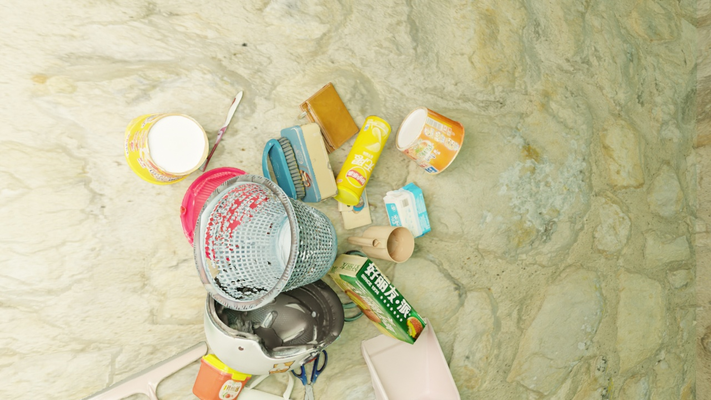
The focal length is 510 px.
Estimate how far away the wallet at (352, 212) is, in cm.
120.2
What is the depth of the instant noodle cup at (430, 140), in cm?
126.0
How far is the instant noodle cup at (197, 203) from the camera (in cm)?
101.4
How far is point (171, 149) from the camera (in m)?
0.87
